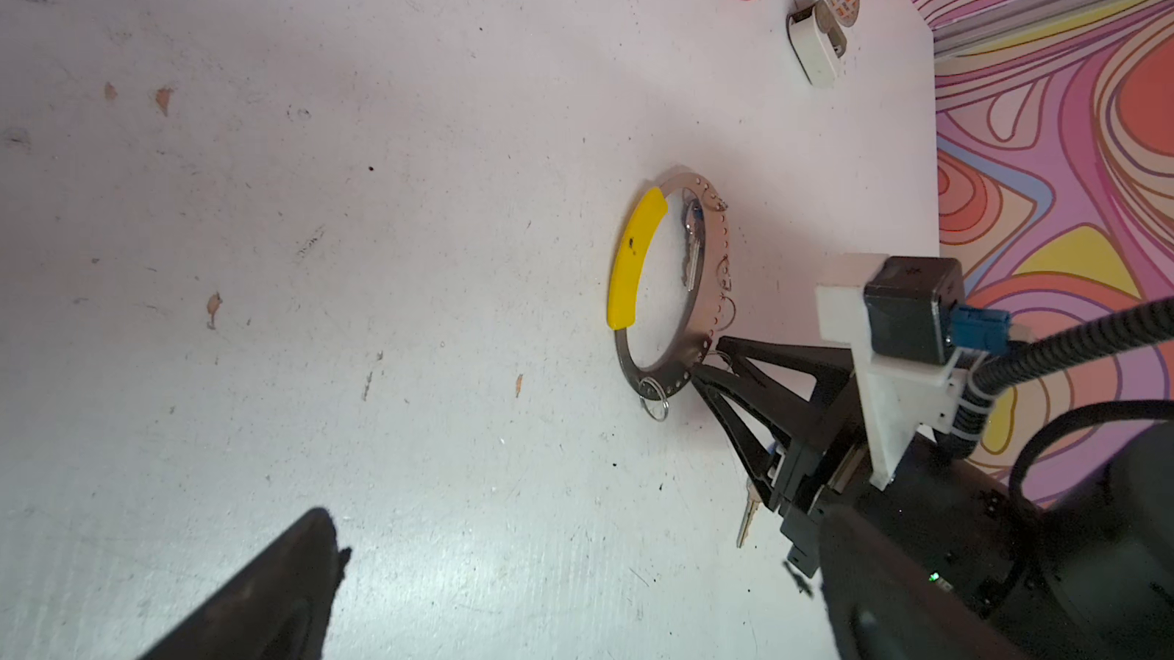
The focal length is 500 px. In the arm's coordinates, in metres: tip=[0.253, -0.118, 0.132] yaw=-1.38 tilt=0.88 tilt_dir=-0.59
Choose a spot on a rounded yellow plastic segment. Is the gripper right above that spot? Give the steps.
Rounded yellow plastic segment: pixel (640, 231)
Going straight down, the gripper lands at: (361, 433)
Offset right in the picture ≈ 0.146 m
Offset up in the picture ≈ 0.086 m
Picture right, in the arm's axes = (cos(yaw), sin(yaw)) = (cos(-1.38), sin(-1.38)) = (0.190, -0.982)
Picture up, in the arm's axes = (-sin(yaw), cos(yaw)) = (0.982, 0.190)
Move = offset right × picture right + offset up × picture up = 0.146 × (0.190, -0.982) + 0.086 × (0.982, 0.190) = (0.112, -0.127) m
New position = tip + move = (0.253, -0.118) + (0.112, -0.127) = (0.365, -0.245) m
Distance to move = √(0.112² + (-0.127)²) = 0.169 m
Lined up (within 0.02 m)? 0.169 ≥ 0.02, so no
